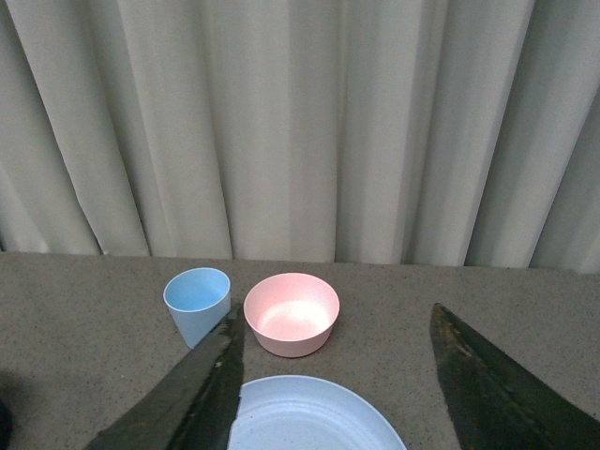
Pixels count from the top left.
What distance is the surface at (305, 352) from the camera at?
0.450 m.
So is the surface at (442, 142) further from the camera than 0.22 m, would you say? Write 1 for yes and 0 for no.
1
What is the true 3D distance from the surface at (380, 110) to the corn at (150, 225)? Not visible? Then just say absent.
absent
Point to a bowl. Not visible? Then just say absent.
(292, 314)
